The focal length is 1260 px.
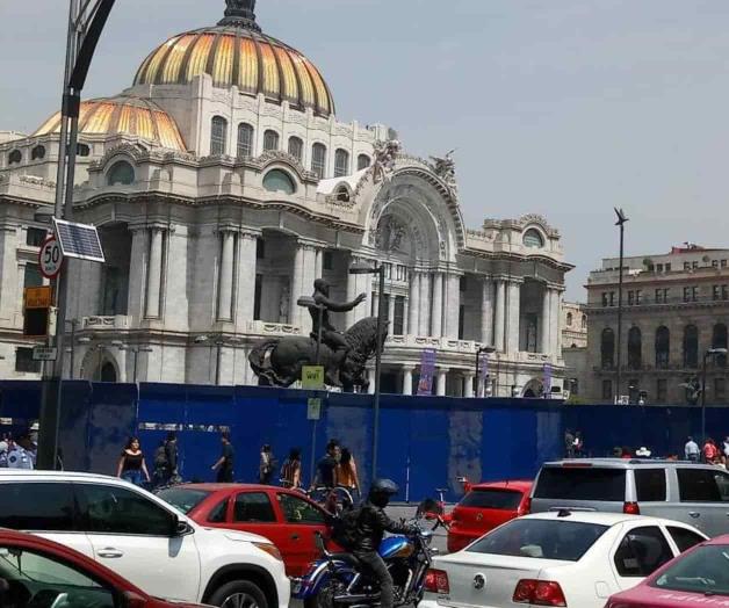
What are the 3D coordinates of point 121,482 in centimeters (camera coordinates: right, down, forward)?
(-211, 155, 1091)

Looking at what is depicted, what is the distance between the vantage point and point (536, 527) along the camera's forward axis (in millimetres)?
10977

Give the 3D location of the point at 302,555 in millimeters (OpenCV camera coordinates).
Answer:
(-735, 2974, 14883)

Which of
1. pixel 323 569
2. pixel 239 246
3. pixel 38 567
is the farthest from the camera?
pixel 239 246

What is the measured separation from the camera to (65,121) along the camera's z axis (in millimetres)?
19281

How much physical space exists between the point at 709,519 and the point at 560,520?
223 inches

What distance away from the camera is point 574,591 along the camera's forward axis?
10023 mm

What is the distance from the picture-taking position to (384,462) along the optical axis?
30797 mm

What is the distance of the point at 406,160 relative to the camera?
77.8 meters

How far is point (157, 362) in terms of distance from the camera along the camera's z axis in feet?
221

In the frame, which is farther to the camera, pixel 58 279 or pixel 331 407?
pixel 331 407

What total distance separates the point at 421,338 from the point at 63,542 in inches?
2658

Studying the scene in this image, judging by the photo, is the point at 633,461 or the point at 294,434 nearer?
the point at 633,461

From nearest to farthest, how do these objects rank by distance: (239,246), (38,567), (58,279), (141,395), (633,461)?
1. (38,567)
2. (633,461)
3. (58,279)
4. (141,395)
5. (239,246)

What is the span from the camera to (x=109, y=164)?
71.5m

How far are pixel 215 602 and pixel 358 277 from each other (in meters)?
65.3

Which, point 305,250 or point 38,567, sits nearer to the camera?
point 38,567

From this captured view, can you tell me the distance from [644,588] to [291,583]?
5705 mm

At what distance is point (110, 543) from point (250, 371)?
2261 inches

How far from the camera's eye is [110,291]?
247 feet

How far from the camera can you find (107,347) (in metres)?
68.6

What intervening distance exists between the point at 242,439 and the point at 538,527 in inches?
735

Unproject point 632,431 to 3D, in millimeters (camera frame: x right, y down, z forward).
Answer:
(8283, 3935, 38938)
